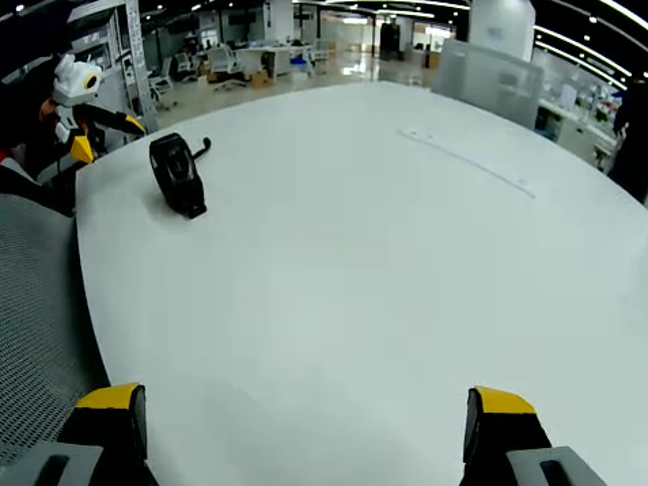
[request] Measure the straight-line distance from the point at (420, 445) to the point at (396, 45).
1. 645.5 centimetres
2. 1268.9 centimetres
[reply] 1.
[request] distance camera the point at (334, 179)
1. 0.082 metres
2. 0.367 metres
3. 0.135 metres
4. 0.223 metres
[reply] 2.
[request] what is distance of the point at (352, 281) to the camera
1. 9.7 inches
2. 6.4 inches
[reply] 1.
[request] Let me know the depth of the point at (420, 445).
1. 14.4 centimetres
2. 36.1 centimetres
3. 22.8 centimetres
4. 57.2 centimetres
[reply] 1.
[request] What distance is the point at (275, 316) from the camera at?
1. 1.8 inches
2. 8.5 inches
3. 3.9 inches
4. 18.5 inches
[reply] 2.
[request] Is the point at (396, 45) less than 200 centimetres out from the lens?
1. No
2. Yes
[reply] 1.
